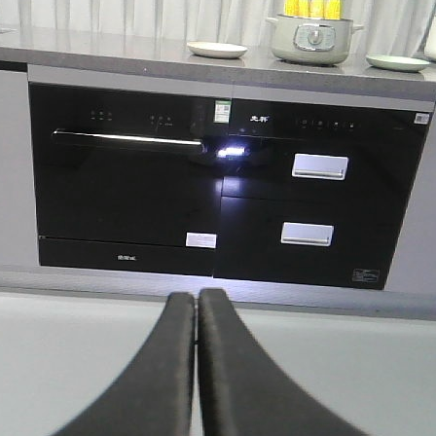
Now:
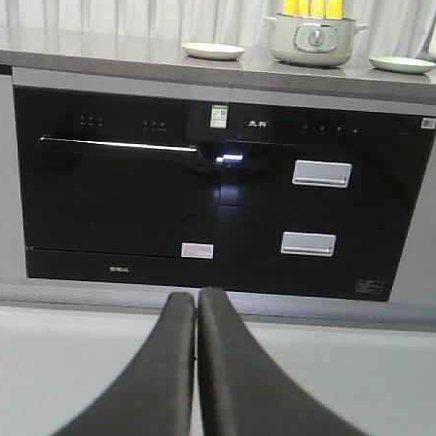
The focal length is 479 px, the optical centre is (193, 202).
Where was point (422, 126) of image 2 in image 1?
[415, 121]
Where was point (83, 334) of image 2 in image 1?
[92, 319]
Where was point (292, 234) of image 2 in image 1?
[292, 224]
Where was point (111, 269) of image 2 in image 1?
[119, 257]
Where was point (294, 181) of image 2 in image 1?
[293, 174]
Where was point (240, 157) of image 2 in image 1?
[242, 150]
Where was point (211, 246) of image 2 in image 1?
[214, 236]
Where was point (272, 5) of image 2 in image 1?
[274, 6]
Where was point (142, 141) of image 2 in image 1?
[149, 135]
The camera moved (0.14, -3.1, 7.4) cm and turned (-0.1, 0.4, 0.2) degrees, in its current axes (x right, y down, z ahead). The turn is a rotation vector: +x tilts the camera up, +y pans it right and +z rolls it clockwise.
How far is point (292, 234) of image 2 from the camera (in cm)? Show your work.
Same point in image 1: (292, 224)
Lens distortion: small
With the camera's turn undone = (292, 224) rotated by (0.1, -0.4, -0.2) degrees = (289, 223)
Shift in y = 223 - 234 = -11 px
Pixels from centre = 223 - 202 = 21 px
Depth = (focal length * move down - pixels from centre * move ahead) / shift = (479 * (-3.1) - 21 * 7.4) / (-11) = (-1484.9 - 155.4) / (-11) = -1640.3 / (-11) = 149.1 cm
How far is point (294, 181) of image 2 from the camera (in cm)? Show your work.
Same point in image 1: (293, 174)
Lens distortion: small
With the camera's turn undone = (293, 174) rotated by (0.1, -0.4, -0.2) degrees = (289, 173)
Shift in y = 173 - 181 = -8 px, too small to triangulate
Depth ≈ 142.4 cm
